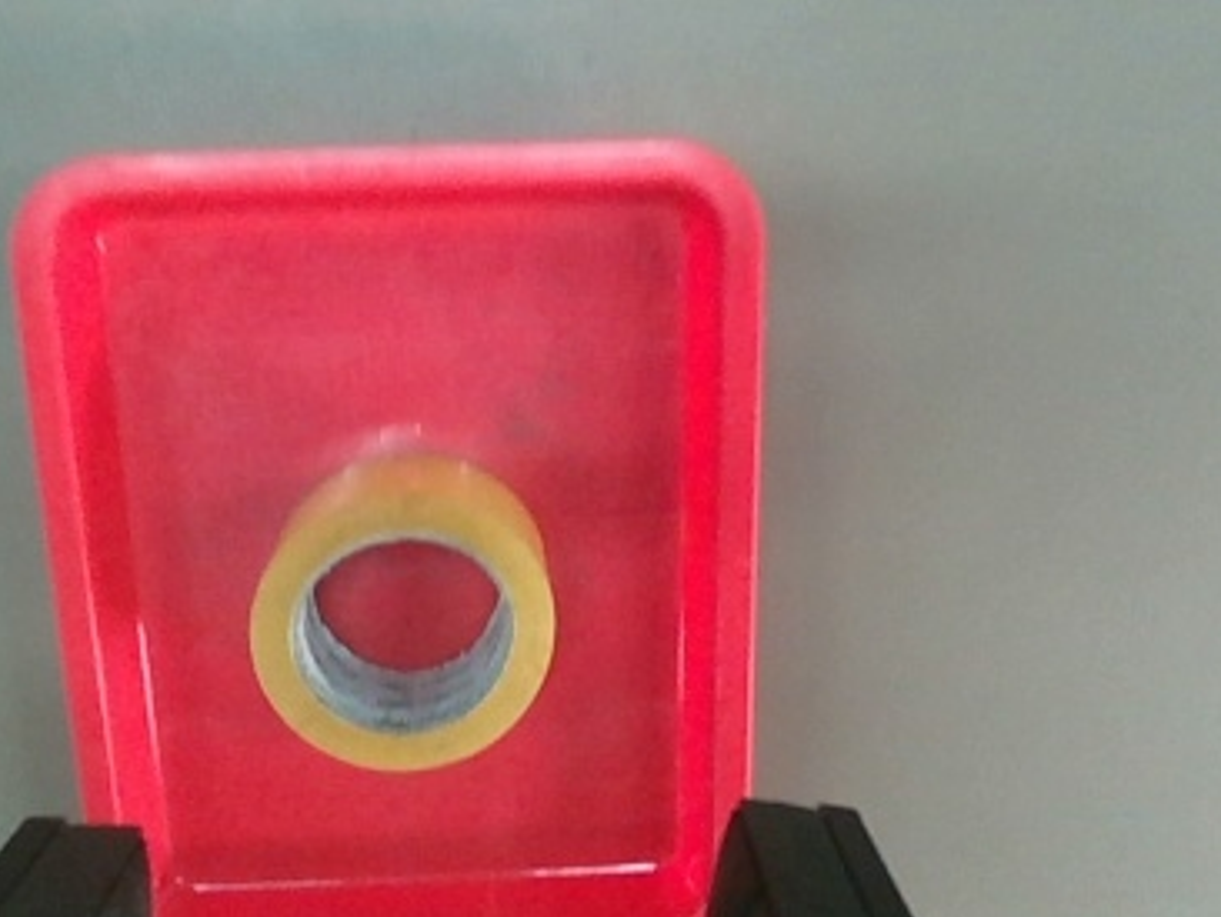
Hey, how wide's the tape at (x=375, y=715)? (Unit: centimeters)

Approximately 11.0 centimeters.

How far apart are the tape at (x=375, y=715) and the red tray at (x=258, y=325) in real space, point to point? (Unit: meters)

Approximately 0.155 meters.

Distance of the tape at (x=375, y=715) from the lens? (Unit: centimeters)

Approximately 49.2 centimeters.

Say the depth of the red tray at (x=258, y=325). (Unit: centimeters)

Approximately 48.8 centimeters.

